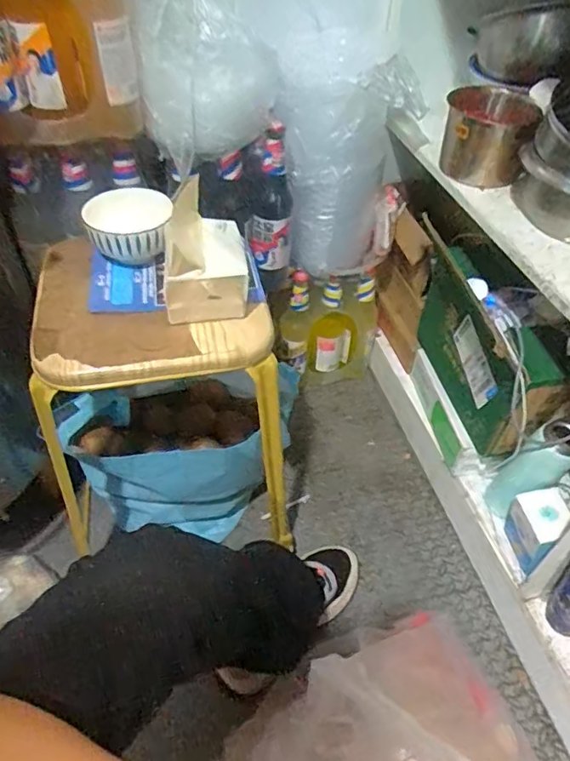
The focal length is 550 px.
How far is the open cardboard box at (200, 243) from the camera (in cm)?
63.1
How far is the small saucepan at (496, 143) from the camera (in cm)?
80.7
